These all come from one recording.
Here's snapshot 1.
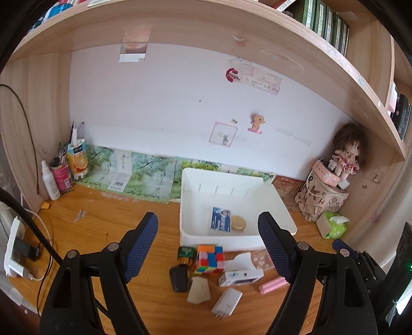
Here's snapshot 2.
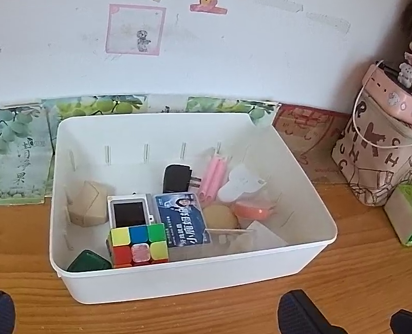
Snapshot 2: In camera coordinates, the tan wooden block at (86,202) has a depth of 373 mm.
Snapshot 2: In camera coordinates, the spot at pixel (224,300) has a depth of 341 mm.
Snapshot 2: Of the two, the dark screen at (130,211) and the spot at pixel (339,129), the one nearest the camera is the dark screen at (130,211).
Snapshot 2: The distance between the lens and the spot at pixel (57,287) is 306 mm.
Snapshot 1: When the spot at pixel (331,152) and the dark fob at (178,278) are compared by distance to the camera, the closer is the dark fob at (178,278).
